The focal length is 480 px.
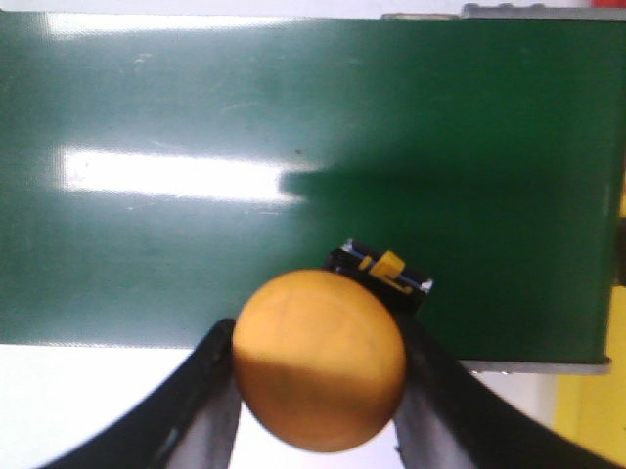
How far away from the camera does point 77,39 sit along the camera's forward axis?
0.680 ft

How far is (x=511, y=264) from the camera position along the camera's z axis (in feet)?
0.693

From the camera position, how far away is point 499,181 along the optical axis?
0.683ft

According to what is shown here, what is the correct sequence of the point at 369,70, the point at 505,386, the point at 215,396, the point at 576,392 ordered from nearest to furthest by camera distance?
1. the point at 215,396
2. the point at 369,70
3. the point at 576,392
4. the point at 505,386

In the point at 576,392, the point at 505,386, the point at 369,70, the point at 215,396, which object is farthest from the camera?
the point at 505,386

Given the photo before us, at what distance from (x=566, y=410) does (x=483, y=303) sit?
108mm

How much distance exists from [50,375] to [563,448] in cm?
31.2

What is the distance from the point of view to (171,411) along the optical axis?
0.076 metres

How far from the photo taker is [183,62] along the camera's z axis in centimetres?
20.7

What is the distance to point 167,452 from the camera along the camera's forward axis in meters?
0.065

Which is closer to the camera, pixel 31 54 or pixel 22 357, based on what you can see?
pixel 31 54

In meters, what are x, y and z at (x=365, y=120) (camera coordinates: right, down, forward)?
(0.024, -0.044, 0.207)

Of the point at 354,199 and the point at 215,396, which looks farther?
the point at 354,199

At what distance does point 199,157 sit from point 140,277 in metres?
0.060

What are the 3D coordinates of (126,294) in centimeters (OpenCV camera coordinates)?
(-8.2, 3.2, 21.7)

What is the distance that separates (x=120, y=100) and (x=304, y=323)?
157 millimetres

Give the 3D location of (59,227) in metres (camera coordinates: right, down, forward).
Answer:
(-0.111, 0.002, 0.215)

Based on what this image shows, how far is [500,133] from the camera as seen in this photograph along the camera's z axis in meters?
0.206

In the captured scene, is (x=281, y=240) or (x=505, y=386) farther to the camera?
(x=505, y=386)

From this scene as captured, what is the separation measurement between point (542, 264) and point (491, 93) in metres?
0.077

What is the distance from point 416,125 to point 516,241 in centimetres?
6.7

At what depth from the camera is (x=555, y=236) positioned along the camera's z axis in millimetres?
210

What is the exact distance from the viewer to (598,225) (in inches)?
8.23
